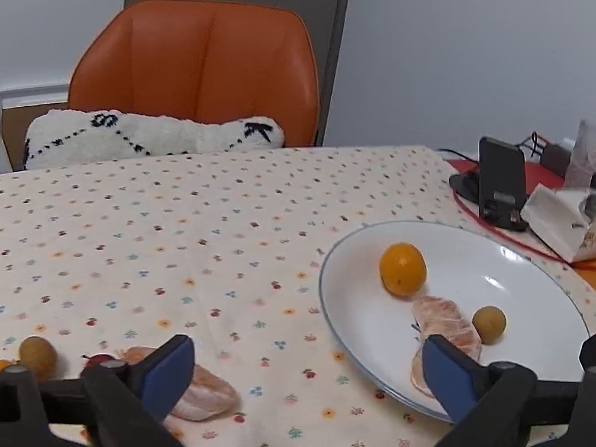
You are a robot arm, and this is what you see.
**Question:** Compared to 0.06 m, is the small orange fruit located at (402, 270) wider?
(A) Yes
(B) No
**Answer:** (B)

**Question:** Along the viewing direction, how far away is the white plate?
(A) 0.22 m
(B) 0.98 m
(C) 0.59 m
(D) 0.36 m
**Answer:** (D)

**Question:** The small orange fruit located at (402, 270) vs the brown fruit located at (37, 353), which is nearer the lens?
(A) the small orange fruit
(B) the brown fruit
**Answer:** (B)

**Question:** Measure the straight-line distance from the brown fruit located at (37, 353) to the white plate located at (472, 270).
(A) 0.66 m
(B) 0.33 m
**Answer:** (B)

